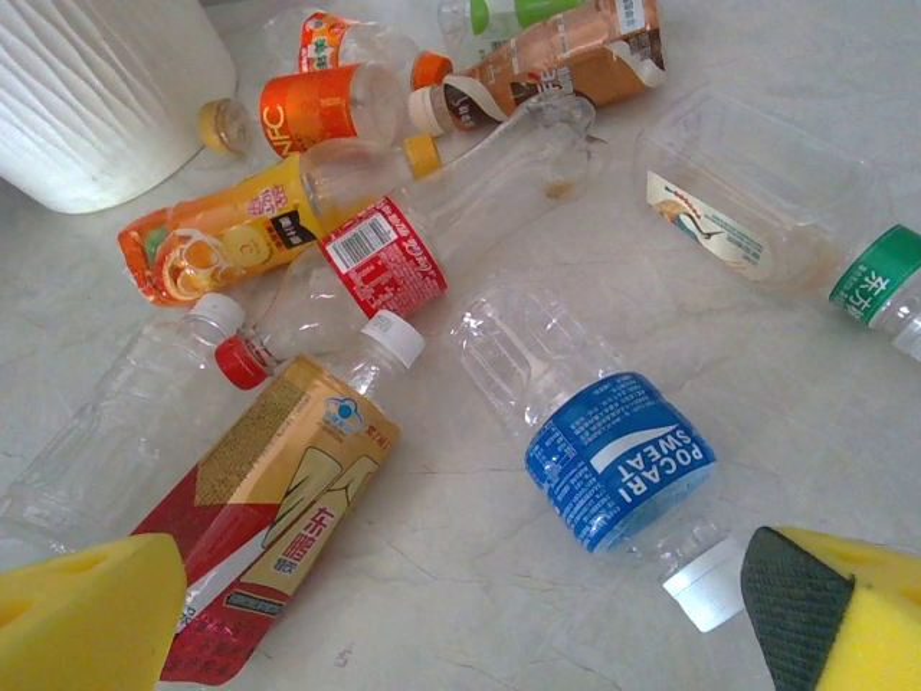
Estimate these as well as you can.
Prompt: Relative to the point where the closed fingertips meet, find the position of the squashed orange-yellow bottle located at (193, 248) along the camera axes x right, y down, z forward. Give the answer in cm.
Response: (-15.8, -9.5, 24.7)

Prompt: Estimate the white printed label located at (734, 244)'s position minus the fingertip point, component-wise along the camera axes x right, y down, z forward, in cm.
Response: (13.1, -8.4, 17.1)

